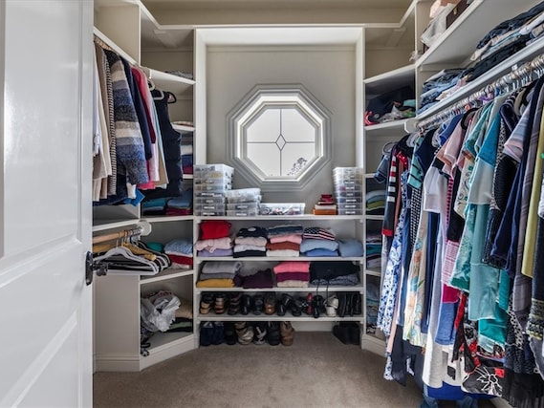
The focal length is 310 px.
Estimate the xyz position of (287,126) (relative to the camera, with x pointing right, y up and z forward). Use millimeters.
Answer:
(138, 679, 2670)

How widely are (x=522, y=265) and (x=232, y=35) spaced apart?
2.33 meters

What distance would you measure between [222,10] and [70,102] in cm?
207

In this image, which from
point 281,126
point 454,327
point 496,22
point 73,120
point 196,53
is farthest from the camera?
point 281,126

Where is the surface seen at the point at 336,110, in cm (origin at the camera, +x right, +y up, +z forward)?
(53, 78, 251)

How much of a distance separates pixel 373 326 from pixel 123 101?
6.79 feet

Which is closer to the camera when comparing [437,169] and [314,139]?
[437,169]

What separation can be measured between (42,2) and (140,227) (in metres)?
1.34

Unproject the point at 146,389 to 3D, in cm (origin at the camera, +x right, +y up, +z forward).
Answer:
(-72, -107, 180)

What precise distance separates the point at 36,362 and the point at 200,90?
208 cm

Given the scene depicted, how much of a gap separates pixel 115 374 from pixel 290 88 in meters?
2.38

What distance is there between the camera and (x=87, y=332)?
0.92 meters

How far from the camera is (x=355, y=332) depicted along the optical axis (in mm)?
2231

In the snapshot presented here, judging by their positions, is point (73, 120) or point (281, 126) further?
point (281, 126)

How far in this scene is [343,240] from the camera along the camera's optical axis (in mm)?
2380

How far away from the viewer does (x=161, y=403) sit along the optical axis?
66.3 inches

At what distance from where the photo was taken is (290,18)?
94.6 inches

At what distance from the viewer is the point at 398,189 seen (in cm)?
166

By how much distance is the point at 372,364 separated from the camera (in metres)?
1.98

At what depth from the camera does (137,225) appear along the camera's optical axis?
1841mm

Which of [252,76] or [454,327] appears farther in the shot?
[252,76]

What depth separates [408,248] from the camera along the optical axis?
1462 mm

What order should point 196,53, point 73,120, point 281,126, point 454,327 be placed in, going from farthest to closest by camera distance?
point 281,126, point 196,53, point 454,327, point 73,120
